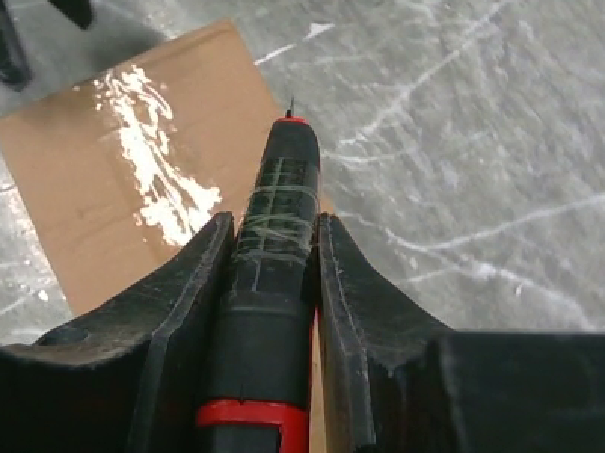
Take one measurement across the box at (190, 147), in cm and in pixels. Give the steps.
Actual size ~ 16.0 cm
Opposite edges: (31, 220), (278, 107)
Size in the image = sqrt((278 - 31)**2 + (220 - 107)**2) = 272 px
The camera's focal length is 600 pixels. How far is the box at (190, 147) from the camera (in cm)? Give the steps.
Distance = focal length * actual size / size in the image = 600 * 16.0 / 272 = 35.3 cm
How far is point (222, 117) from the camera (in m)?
0.36
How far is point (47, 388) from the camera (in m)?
0.05
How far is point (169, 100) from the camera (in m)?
0.36
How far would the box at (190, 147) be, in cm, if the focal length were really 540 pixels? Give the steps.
Distance = focal length * actual size / size in the image = 540 * 16.0 / 272 = 31.8 cm
